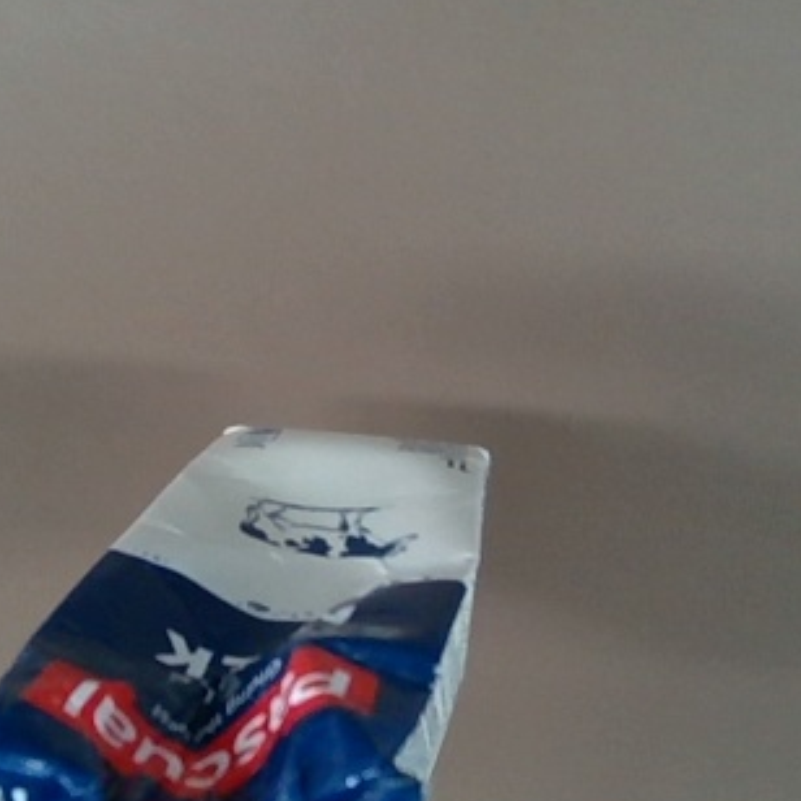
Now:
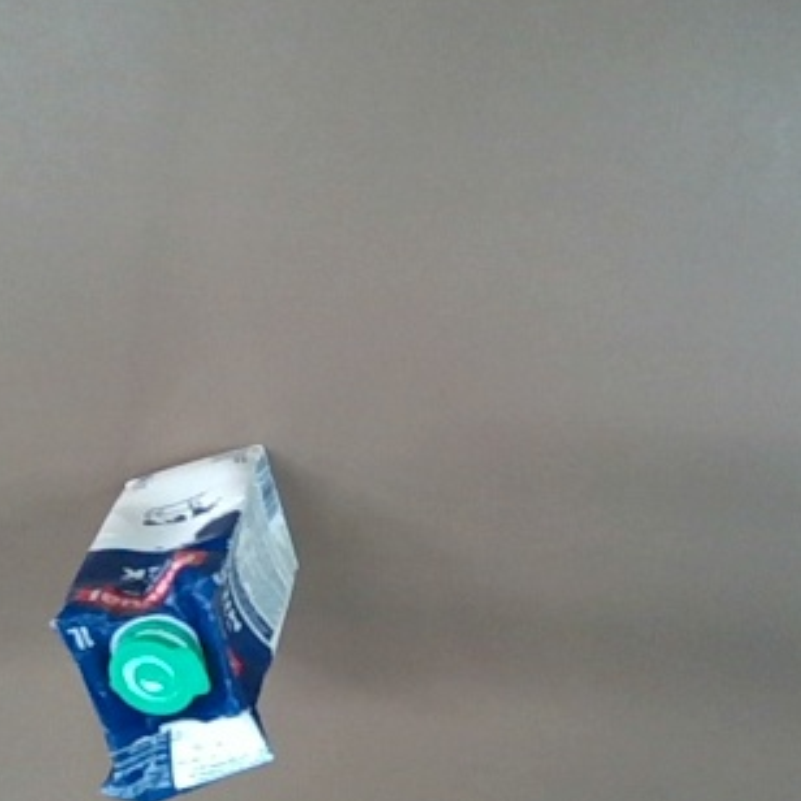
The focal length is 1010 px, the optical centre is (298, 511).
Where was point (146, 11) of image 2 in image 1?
out of view
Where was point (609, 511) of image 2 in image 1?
out of view
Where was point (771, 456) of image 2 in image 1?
out of view
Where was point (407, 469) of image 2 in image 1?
[797, 418]
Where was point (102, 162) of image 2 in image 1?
[454, 28]
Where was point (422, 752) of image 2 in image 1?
[764, 741]
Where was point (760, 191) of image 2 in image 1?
out of view
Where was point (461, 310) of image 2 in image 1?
out of view
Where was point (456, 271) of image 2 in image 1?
out of view
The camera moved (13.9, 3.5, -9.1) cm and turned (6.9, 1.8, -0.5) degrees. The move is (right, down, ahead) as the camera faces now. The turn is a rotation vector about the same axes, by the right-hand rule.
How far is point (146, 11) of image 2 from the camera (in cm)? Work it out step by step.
In image 1: out of view, so can't triangulate
Estimated depth ≈ 45.5 cm
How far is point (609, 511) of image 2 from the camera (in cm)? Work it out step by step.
In image 1: out of view, so can't triangulate
Estimated depth ≈ 51.8 cm
